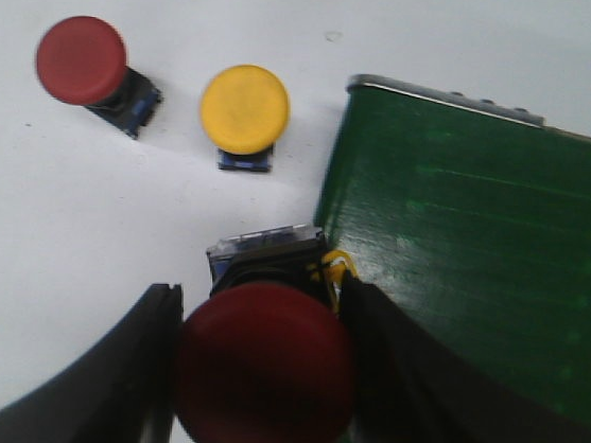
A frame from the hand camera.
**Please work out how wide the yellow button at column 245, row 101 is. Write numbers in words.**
Thirty-seven millimetres.

